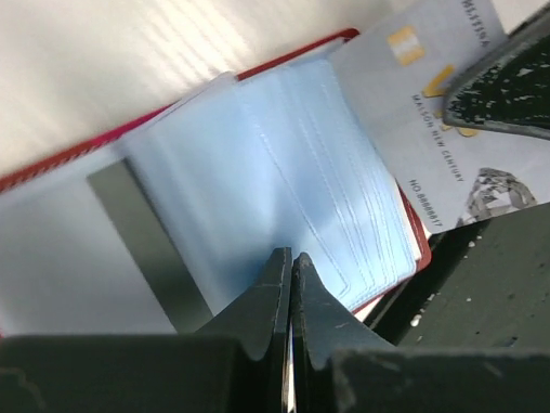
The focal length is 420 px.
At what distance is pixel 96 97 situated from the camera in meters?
0.13

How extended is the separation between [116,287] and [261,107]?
73 mm

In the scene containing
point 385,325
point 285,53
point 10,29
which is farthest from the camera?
point 385,325

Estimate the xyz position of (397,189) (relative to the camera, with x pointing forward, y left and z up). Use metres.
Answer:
(0.168, -0.049, 0.007)

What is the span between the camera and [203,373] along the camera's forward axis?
0.03 m

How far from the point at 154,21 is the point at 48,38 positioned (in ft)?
0.10

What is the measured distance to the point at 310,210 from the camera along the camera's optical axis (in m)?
0.15

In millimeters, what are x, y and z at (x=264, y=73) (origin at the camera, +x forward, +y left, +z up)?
(141, 3, 44)

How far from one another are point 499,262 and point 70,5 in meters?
0.21

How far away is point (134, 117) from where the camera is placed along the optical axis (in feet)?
0.43

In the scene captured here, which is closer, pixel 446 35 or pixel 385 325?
pixel 446 35

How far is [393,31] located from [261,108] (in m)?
0.05

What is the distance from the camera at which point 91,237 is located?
12.4 cm

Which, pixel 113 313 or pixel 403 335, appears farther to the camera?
pixel 403 335

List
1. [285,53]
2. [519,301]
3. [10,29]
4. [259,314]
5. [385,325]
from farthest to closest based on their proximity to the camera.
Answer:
[519,301] > [385,325] > [285,53] > [10,29] > [259,314]

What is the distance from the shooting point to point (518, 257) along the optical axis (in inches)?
8.32

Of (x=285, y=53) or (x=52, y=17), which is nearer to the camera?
(x=52, y=17)

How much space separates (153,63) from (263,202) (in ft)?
0.18

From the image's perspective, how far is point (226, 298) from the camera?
0.470ft

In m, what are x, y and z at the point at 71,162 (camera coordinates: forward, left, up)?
(0.123, 0.058, 0.013)

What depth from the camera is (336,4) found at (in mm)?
152

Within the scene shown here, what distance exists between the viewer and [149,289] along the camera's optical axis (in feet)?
0.44

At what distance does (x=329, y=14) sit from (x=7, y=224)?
124 mm
